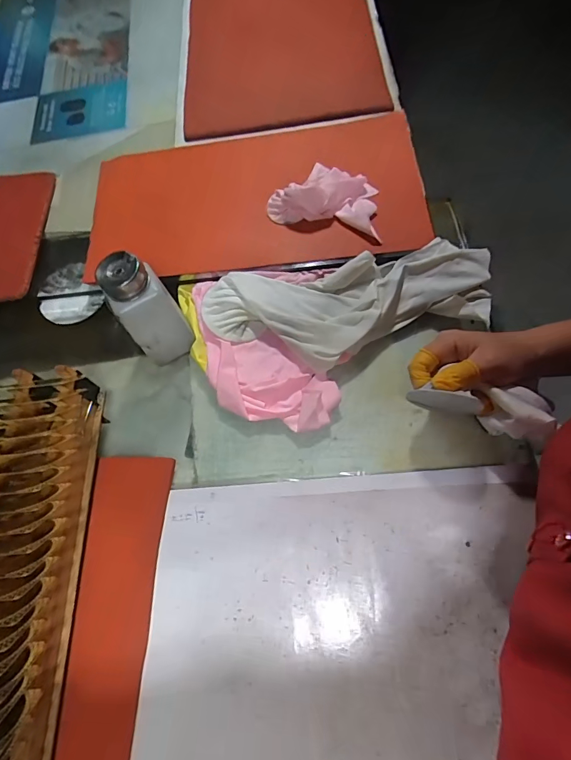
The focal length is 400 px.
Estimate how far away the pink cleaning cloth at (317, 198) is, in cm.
44.8
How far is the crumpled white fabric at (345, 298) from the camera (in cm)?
41.1
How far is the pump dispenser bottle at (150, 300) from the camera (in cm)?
39.3
